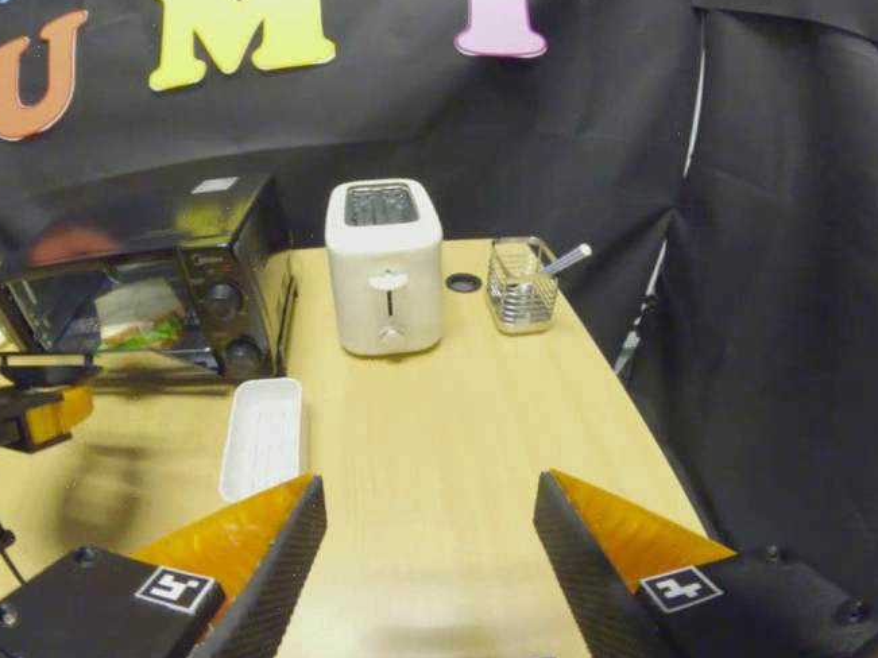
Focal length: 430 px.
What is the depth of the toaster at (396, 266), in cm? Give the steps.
True size ≈ 11.7 cm
Opposite edges: (330, 268), (442, 266)
Size in the image = √((442 − 330)² + (268 − 266)²) = 112 px
Depth = focal length × true size ÷ size in the image = 430 × 11.7 ÷ 112 = 44.9 cm
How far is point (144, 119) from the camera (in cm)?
64.0
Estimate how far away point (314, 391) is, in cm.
46.5
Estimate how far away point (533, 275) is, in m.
0.490
